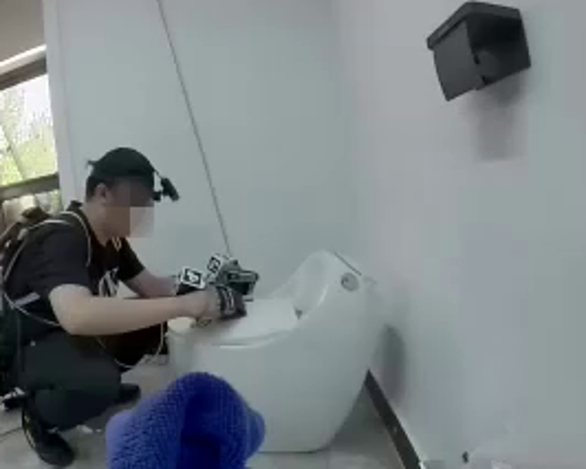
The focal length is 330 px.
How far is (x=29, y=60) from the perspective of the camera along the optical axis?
170.3 cm

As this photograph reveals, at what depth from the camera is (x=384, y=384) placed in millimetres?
1261

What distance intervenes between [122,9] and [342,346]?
1.975 meters

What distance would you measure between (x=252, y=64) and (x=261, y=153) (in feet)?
1.472

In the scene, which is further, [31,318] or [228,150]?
[228,150]

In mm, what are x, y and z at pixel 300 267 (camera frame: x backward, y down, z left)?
(-1222, 117, -29)

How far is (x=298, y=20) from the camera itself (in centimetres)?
163.2

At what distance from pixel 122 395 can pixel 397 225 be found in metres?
1.297

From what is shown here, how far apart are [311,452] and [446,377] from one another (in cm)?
49.7

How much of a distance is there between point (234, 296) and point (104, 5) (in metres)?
1.804

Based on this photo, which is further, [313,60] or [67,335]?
[313,60]

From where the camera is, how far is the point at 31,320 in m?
0.790

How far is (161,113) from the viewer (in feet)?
5.336

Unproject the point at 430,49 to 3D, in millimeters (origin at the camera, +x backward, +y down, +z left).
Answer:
(-701, -385, -302)

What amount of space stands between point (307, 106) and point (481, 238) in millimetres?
1147

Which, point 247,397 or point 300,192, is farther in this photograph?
point 300,192

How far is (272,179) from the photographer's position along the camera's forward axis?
5.519ft

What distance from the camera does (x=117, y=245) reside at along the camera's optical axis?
112.2 cm

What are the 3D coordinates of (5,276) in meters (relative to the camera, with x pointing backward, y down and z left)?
(-0.804, 0.105, 0.913)

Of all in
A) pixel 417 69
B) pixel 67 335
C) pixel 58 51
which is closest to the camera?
pixel 67 335

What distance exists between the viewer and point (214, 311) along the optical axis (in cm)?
90.7

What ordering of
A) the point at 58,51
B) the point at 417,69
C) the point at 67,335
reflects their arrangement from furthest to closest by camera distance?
the point at 58,51 → the point at 417,69 → the point at 67,335

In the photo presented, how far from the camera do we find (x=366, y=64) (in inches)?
52.27
